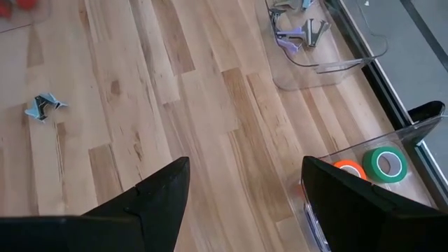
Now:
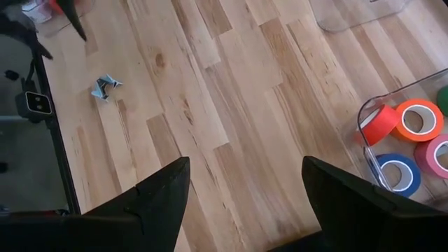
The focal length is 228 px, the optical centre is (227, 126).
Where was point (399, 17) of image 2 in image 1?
[337, 88]
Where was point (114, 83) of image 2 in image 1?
[57, 104]
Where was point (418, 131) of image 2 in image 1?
hidden
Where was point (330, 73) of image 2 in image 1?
[280, 126]
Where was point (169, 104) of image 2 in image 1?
[118, 135]
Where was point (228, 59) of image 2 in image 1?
[188, 99]
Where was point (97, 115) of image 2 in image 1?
[27, 136]
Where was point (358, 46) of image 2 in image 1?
[305, 106]
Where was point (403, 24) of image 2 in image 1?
[340, 94]
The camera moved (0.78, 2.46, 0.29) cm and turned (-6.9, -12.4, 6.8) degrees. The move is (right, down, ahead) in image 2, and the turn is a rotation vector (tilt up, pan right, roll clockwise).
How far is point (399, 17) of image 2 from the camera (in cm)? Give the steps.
Match in image 1: (337, 88)
Lens distortion: small
Corrected for the turn = (337, 88) rotated by (6.9, 12.4, -6.8) degrees = (403, 33)
Disparity in y = 33 - 17 = 16 px
Pixels from centre = 33 - 126 = -93 px
Depth = (focal length * move down - pixels from centre * move ahead) / disparity = (228 * 2.46 - (-93) * 0.29) / 16 = (560.88 - (-26.97)) / 16 = 587.85 / 16 = 36.7 cm
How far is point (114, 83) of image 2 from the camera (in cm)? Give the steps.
Match in image 1: (57, 104)
Lens distortion: small
Corrected for the turn = (57, 104) rotated by (6.9, 12.4, -6.8) degrees = (120, 96)
Disparity in y = 96 - 83 = 13 px
Pixels from centre = 96 - 126 = -30 px
Depth = (focal length * move down - pixels from centre * move ahead) / disparity = (228 * 2.46 - (-30) * 0.29) / 13 = (560.88 - (-8.7)) / 13 = 569.58 / 13 = 43.8 cm
